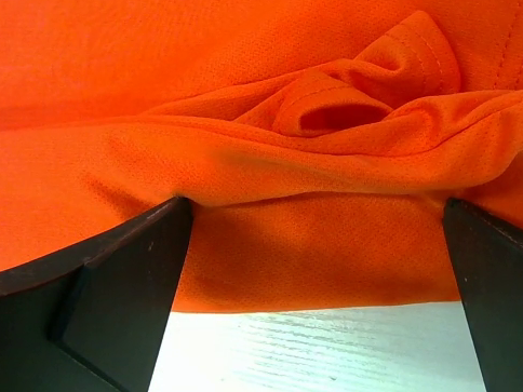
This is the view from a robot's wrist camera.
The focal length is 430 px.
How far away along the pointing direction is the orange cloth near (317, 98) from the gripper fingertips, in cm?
2.4cm
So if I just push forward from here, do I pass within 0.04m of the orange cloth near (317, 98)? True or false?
true
